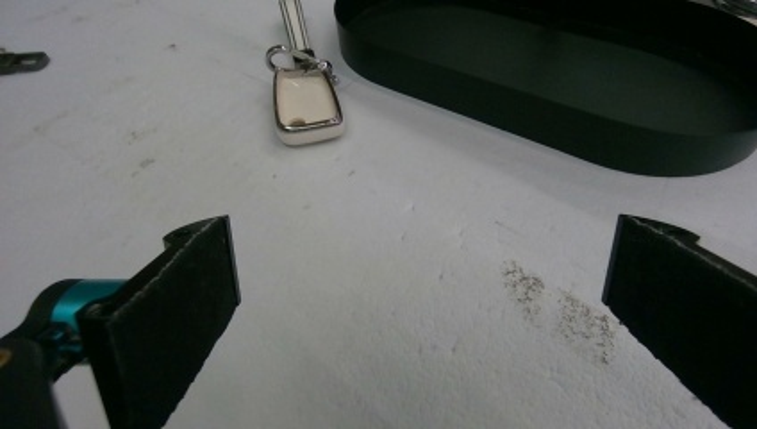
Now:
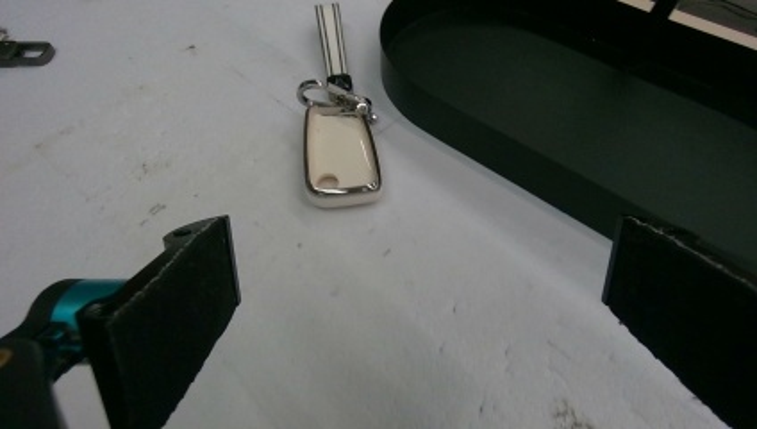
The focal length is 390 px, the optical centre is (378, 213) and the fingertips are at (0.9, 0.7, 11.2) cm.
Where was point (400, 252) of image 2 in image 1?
[364, 172]
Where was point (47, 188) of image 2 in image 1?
[46, 158]
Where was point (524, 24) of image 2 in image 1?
[462, 2]
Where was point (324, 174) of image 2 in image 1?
[293, 118]
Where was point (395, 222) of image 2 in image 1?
[358, 151]
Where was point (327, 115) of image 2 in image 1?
[293, 77]
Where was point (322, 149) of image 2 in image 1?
[289, 101]
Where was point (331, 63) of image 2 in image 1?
[295, 40]
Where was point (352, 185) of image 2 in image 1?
[317, 120]
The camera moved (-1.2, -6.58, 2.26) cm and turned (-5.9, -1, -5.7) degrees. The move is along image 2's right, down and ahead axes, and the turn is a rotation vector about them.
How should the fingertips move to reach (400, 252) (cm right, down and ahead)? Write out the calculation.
In image 1: (364, 172)
Lens distortion: small
Without the rotation = (364, 172) rotated by (5.9, 1, 5.7) degrees = (377, 130)
Parallax in y = 130 - 252 = -122 px
Pixels from centre = 130 - 213 = -83 px
Depth = (focal length * move down - pixels from centre * move ahead) / parallax = (390 * (-6.58) - (-83) * 2.26) / (-122) = (-2566.2 - (-187.58)) / (-122) = -2378.62 / (-122) = 19.5 cm
Right of the camera = (x - centre x) * depth / focal length = (400 - 378) * 19.5 / 390 = 1.1 cm
Down from the camera = (y - centre y) * depth / focal length = (252 - 213) * 19.5 / 390 = 1.9 cm
From the fingertips = (right, down, depth) - fingertips = (1.1, 1.9, 19.5) - (0.9, 0.7, 11.2) = (0.2, 1.2, 8.3) cm
Would closing now pinch that exact spot? no
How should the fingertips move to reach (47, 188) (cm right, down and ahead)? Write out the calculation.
In image 1: (46, 158)
Lens distortion: small
Without the rotation = (46, 158) rotated by (5.9, 1, 5.7) degrees = (59, 84)
Parallax in y = 84 - 188 = -104 px
Pixels from centre = 84 - 213 = -129 px
Depth = (focal length * move down - pixels from centre * move ahead) / parallax = (390 * (-6.58) - (-129) * 2.26) / (-104) = (-2566.2 - (-291.54)) / (-104) = -2274.66 / (-104) = 21.9 cm
Right of the camera ~ -18.8 cm
Down from the camera ~ -1.4 cm
From the fingertips = (right, down, depth) - fingertips = (-18.8, -1.4, 21.9) - (0.9, 0.7, 11.2) = (-19.7, -2.1, 10.7) cm
Would closing now pinch that exact spot? no
